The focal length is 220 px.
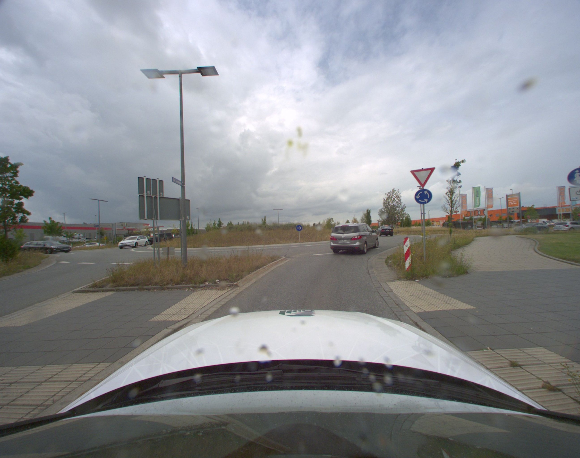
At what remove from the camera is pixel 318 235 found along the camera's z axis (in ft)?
73.3

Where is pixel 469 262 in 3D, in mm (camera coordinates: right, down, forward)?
(6136, 1208, 7608)

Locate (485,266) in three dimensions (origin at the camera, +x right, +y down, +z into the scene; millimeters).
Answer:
(6105, 1209, 6906)

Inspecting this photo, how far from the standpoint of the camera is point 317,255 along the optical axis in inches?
438

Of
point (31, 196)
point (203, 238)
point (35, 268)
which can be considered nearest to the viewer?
point (35, 268)

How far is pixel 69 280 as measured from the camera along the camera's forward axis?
7.50 m

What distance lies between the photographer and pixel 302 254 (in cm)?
1171

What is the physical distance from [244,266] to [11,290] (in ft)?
22.2

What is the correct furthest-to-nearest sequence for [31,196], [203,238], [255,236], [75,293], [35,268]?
[203,238], [255,236], [31,196], [35,268], [75,293]

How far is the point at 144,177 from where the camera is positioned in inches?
312

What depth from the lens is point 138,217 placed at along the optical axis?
7673 millimetres

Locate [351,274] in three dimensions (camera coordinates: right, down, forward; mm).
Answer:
(1823, 1466, 6899)

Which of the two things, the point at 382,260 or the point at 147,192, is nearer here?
the point at 147,192

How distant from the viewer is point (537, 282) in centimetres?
492

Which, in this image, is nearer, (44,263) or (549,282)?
(549,282)

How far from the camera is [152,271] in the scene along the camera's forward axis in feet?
22.7

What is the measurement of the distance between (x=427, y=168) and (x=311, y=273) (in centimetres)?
596

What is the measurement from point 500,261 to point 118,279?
12132mm

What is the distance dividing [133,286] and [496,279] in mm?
9374

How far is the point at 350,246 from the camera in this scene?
10.5 metres

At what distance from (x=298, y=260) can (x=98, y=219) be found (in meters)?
35.0

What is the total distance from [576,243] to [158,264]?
18.1 meters

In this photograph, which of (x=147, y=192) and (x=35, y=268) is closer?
(x=147, y=192)
